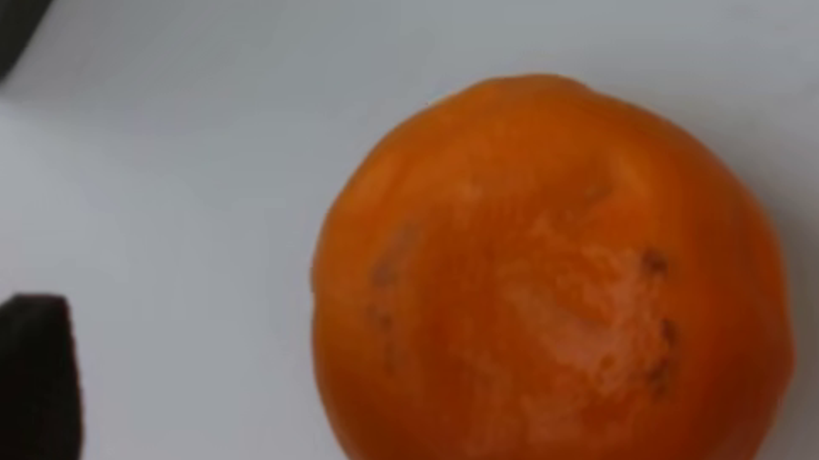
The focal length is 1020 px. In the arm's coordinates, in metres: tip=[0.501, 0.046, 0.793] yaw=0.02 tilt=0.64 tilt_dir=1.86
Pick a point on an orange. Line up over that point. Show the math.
Orange: at (555, 283)
Going straight down, the gripper lands at: (513, 342)
Gap right in the picture ~ 0.006 m
Gap up in the picture ~ 0.007 m
Picture right, in the arm's axes = (cos(yaw), sin(yaw)) = (cos(0.02), sin(0.02)) = (1.000, 0.020)
Picture up, in the arm's axes = (-sin(yaw), cos(yaw)) = (-0.020, 1.000)
Move = gap right * picture right + gap up * picture up = 0.006 * (1.000, 0.020) + 0.007 * (-0.020, 1.000) = (0.006, 0.007) m
Target = tip + move = (0.501, 0.046) + (0.006, 0.007) = (0.507, 0.053) m
Distance to move = sqrt(0.006**2 + 0.007**2) = 0.009 m
Lined up already (within 0.02 m)? 0.009 < 0.02, so yes
